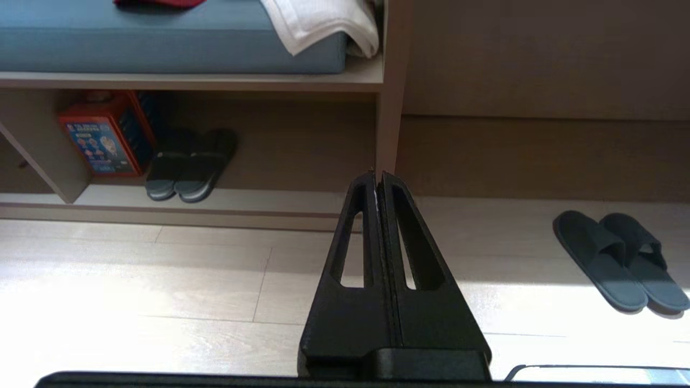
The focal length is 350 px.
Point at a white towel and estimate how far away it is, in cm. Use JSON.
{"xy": [308, 20], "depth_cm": 55.8}
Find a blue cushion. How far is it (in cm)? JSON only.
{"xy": [66, 35], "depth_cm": 59.7}
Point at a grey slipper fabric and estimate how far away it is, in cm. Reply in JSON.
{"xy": [214, 149], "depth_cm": 98.6}
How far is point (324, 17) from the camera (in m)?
0.559
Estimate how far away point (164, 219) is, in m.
0.917
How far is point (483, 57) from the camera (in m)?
1.081
